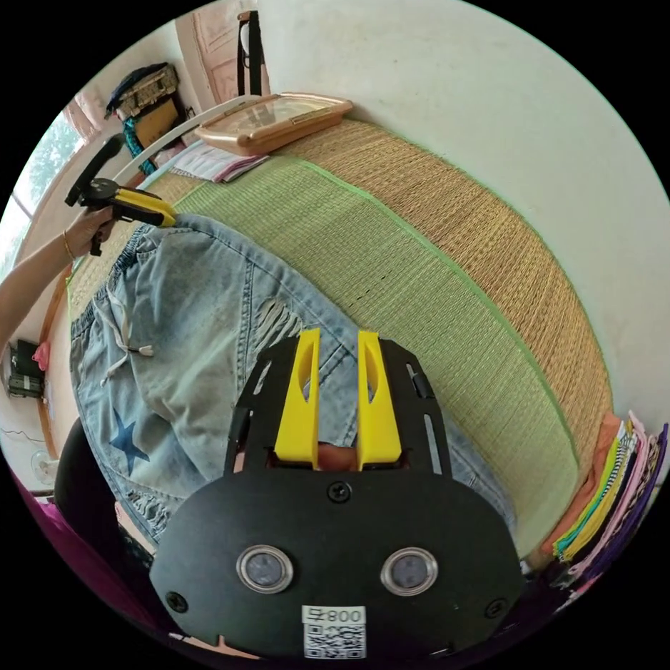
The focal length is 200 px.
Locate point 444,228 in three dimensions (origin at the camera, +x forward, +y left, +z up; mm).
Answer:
(267, -173, 171)

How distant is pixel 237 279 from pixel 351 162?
0.316 meters

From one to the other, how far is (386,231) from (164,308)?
34.5 cm

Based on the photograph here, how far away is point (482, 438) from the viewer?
19.8cm

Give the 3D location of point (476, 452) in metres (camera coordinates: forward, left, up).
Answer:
(0.191, -0.179, -0.148)

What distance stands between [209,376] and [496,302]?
1.342ft

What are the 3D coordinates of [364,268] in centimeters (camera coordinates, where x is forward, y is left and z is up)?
(25.1, -3.9, 8.6)

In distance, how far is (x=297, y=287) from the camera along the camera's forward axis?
0.234 metres

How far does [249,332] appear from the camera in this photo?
225 millimetres

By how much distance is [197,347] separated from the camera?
224 mm

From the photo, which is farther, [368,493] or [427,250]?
[427,250]

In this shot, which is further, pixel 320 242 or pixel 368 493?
pixel 320 242

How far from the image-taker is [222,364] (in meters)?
0.218

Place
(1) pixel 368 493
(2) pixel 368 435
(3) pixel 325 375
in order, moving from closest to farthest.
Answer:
1. (1) pixel 368 493
2. (2) pixel 368 435
3. (3) pixel 325 375

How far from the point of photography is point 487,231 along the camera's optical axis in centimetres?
26.7

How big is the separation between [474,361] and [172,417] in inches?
15.51

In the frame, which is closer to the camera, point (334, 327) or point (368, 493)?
point (368, 493)

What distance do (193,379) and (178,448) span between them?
9.7 centimetres

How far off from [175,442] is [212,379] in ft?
0.344

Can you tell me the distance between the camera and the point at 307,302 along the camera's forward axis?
0.232 m

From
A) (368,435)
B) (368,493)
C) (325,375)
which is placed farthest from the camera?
(325,375)

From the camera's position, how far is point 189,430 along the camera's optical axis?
7.44 inches

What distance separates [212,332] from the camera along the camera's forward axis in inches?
8.94
